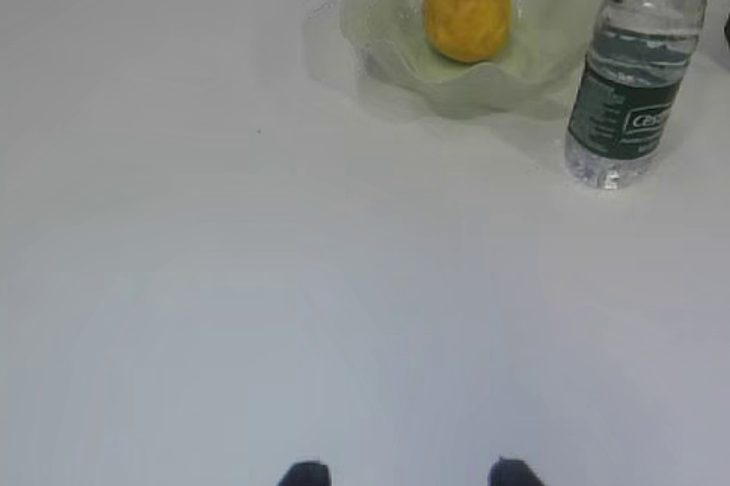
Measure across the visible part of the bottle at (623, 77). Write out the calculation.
True span ≈ 5.5 cm
Opposite edges: (585, 67), (675, 91)
Span in the image = √((675 - 585)² + (91 - 67)²) = 93 px
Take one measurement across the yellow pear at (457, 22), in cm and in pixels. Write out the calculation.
True span ≈ 6.3 cm
Opposite edges: (424, 22), (509, 22)
Span in the image = 509 - 424 = 85 px
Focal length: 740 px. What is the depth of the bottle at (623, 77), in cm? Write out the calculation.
Distance from the camera = focal length · true span / span in the image = 740 · 5.5 / 93 = 43.8 cm
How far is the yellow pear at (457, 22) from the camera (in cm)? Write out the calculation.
Distance from the camera = focal length · true span / span in the image = 740 · 6.3 / 85 = 54.8 cm
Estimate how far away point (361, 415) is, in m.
0.383
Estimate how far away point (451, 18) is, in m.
0.548
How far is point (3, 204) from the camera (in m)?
0.476
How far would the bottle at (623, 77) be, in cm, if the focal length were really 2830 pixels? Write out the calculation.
Distance from the camera = focal length · true span / span in the image = 2830 · 5.5 / 93 = 167.4 cm
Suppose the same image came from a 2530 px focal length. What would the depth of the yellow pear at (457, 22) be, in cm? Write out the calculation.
Distance from the camera = focal length · true span / span in the image = 2530 · 6.3 / 85 = 187.5 cm
